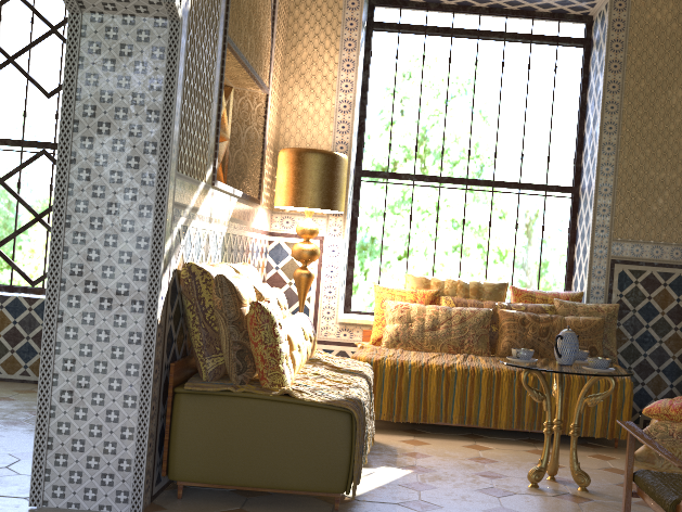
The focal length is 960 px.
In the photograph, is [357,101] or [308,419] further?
[357,101]

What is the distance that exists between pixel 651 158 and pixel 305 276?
13.8 feet

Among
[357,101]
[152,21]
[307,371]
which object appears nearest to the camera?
[152,21]

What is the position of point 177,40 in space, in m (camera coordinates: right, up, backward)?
(-1.01, 1.34, -6.05)

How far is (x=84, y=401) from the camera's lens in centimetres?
609

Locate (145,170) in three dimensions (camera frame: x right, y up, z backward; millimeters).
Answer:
(-1211, 530, -6077)

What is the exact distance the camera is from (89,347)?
6.09m

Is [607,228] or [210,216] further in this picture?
[607,228]

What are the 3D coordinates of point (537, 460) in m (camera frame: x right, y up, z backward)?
(1.79, -1.87, -8.68)

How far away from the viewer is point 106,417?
6.08m

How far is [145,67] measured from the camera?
239 inches

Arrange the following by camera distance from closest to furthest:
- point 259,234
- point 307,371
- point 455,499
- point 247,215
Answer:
point 455,499 < point 307,371 < point 247,215 < point 259,234

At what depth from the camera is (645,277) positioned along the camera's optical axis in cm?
1079

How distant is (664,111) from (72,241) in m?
7.30

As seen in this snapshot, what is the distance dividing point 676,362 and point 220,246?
5656mm

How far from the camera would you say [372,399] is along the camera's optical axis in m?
8.00

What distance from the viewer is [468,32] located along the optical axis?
11.9m

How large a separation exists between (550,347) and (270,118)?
3.85 metres

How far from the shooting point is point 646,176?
1080 centimetres

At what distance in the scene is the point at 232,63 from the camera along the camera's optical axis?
847cm

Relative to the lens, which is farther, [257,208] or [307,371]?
[257,208]

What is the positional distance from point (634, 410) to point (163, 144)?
6.96 m

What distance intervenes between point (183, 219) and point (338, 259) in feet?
14.6
